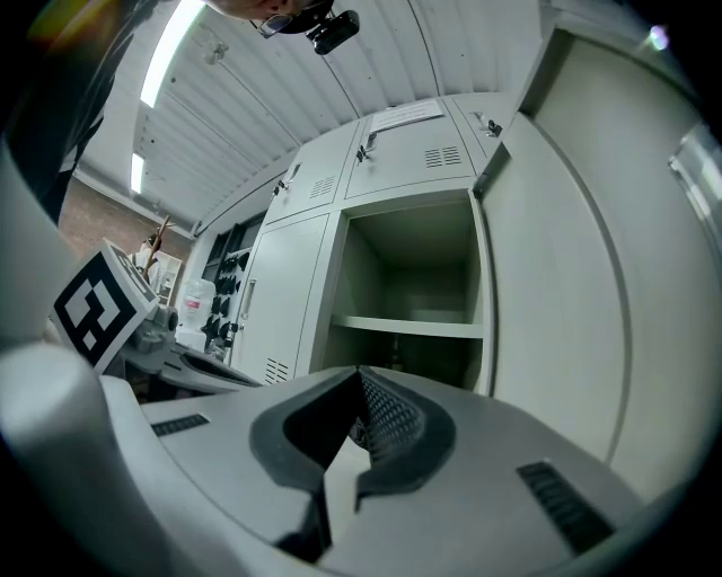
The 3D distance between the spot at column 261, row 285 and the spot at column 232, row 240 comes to 312.4 cm.
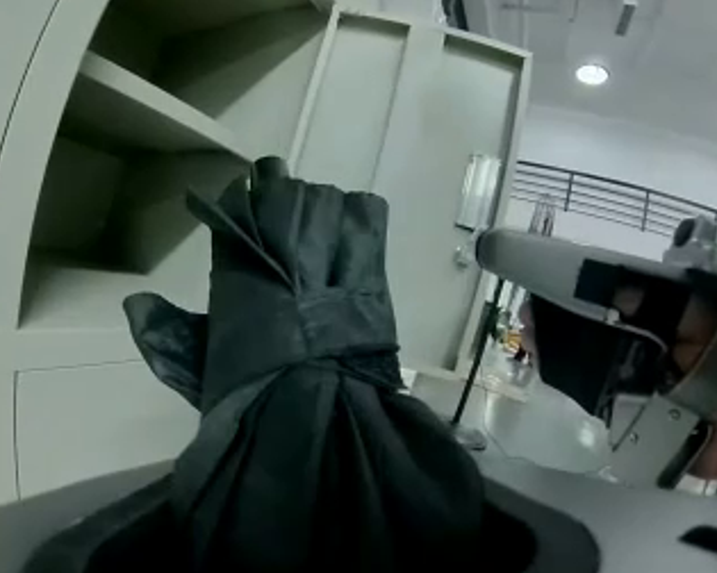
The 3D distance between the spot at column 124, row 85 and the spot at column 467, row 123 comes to 36.6 cm.
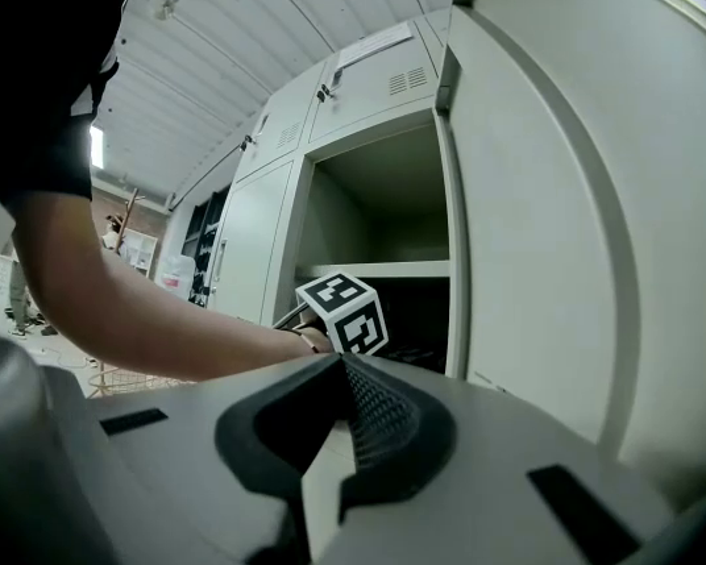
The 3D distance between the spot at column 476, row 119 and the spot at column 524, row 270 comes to 13.9 cm.
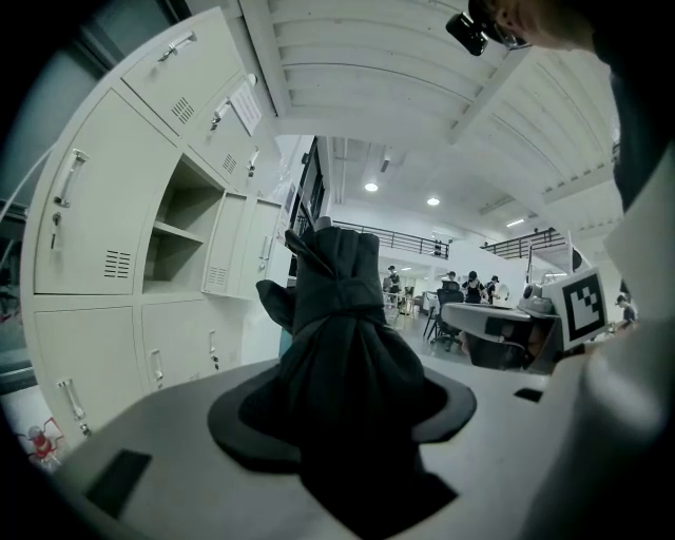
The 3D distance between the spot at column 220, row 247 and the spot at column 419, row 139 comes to 206.3 cm.
